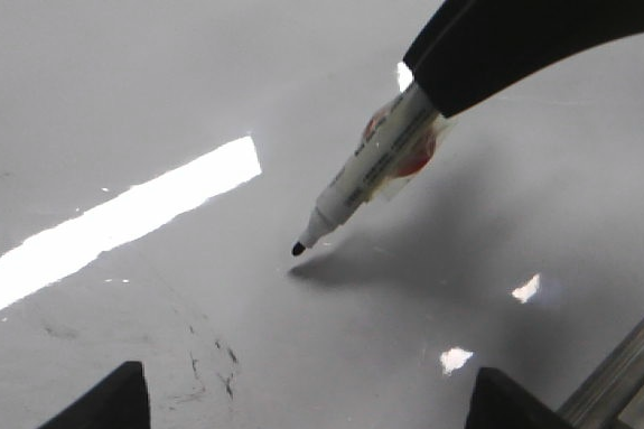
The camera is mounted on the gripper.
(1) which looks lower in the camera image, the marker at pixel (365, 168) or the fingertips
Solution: the fingertips
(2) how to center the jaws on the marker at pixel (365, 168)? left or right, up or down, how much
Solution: 23 millimetres to the right; 26 millimetres up
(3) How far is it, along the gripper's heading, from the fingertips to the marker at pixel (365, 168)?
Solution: 110 millimetres
